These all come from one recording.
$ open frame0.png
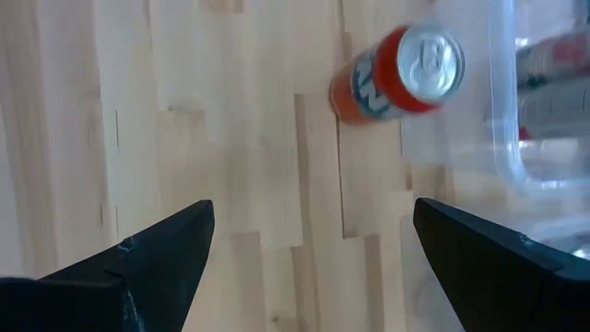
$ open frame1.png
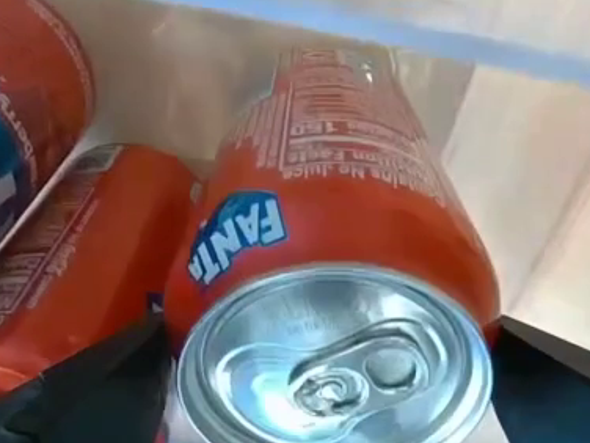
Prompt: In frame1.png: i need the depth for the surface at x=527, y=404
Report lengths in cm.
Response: Maybe 9 centimetres.

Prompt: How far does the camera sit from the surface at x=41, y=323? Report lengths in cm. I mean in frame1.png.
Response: About 11 centimetres from the camera.

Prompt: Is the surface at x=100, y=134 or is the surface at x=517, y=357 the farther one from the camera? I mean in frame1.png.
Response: The surface at x=100, y=134 is the farther one.

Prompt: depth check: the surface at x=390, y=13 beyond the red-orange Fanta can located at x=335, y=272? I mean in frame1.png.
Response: Yes.

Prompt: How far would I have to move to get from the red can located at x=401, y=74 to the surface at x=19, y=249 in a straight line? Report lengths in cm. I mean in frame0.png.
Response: Looks like 34 centimetres.

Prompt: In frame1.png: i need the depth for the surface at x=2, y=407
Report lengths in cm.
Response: Somewhere near 6 centimetres.

